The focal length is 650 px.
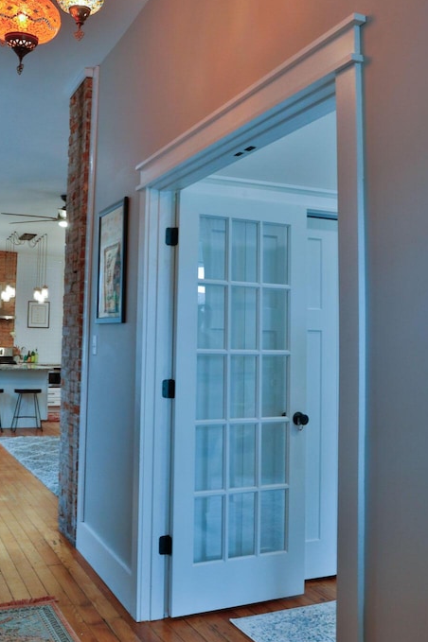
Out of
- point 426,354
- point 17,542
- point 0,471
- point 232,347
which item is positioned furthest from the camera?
point 0,471

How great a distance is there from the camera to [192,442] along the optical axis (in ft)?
10.7

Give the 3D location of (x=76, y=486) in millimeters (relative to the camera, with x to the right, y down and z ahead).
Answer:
(-879, 1051, 4200)

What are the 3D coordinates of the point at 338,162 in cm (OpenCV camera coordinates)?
(34, -43, 177)

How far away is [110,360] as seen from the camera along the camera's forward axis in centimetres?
371

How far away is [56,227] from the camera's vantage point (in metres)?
10.3

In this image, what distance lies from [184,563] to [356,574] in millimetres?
1747

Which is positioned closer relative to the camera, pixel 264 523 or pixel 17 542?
pixel 264 523

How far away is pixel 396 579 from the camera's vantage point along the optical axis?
155 centimetres

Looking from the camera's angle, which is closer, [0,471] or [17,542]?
[17,542]

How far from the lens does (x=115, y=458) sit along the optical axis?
3559 millimetres

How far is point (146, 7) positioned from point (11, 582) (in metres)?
3.18

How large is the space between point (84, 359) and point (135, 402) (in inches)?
40.5

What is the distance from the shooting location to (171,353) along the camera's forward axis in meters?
3.26

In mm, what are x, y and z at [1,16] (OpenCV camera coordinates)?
(-690, -990, 2042)

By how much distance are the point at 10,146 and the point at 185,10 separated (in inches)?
141

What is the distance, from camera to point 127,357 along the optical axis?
3444 millimetres

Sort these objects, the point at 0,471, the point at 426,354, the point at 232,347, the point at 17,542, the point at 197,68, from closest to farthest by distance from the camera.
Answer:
the point at 426,354, the point at 197,68, the point at 232,347, the point at 17,542, the point at 0,471

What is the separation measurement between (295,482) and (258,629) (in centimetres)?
77

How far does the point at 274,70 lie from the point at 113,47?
224cm

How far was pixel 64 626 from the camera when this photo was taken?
3038mm

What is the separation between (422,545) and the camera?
147cm

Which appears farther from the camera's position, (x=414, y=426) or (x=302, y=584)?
(x=302, y=584)
